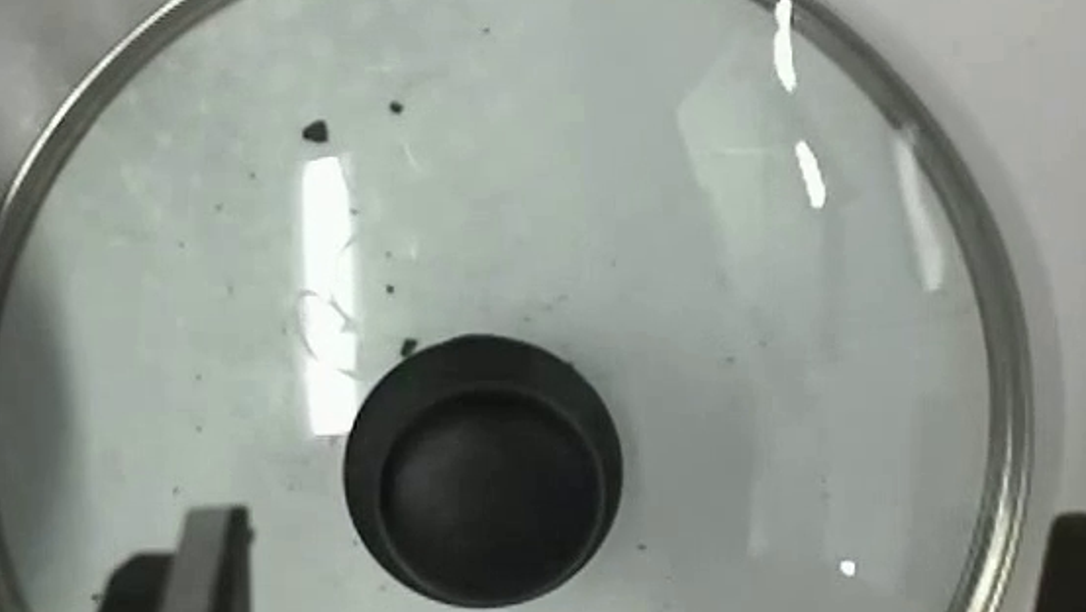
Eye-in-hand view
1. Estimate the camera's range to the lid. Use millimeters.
339 mm
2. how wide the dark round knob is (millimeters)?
56 mm
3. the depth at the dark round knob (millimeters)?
284 mm
